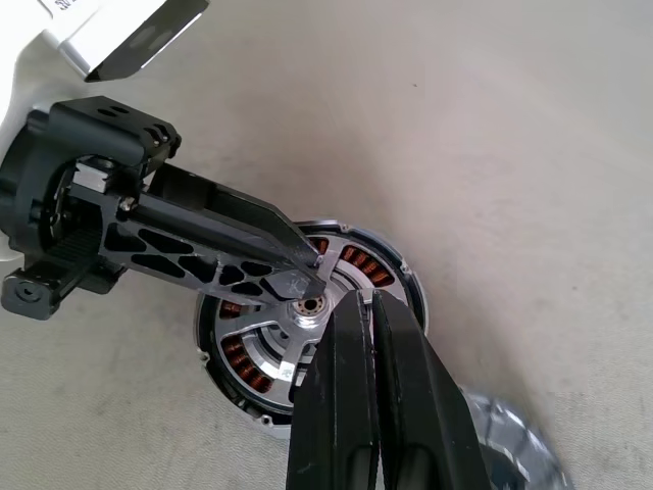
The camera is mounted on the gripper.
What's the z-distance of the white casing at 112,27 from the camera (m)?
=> I'd say 0.108m.
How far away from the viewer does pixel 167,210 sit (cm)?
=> Estimated at 11.9cm.
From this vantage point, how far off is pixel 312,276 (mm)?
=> About 136mm from the camera.
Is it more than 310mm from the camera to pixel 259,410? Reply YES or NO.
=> NO
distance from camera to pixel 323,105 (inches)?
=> About 10.6in from the camera.
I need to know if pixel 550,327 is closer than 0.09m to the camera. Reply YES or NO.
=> NO
